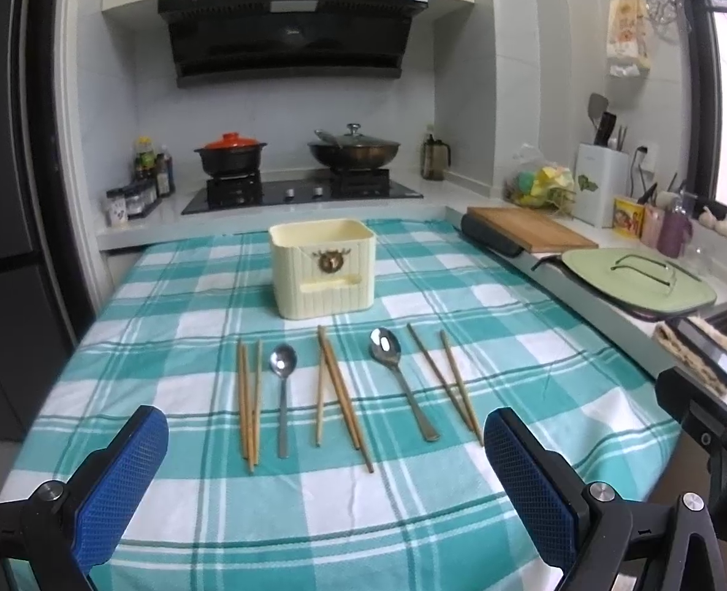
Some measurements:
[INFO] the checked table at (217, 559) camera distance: 23.4 cm
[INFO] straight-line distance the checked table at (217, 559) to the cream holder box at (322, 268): 42.4 cm
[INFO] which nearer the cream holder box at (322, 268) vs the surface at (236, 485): the surface at (236, 485)
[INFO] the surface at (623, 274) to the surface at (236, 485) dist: 72.2 cm
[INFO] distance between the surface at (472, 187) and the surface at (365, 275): 90.1 cm
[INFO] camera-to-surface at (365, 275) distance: 60.3 cm
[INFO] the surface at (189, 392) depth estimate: 42.4 cm
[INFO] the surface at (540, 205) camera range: 108.4 cm
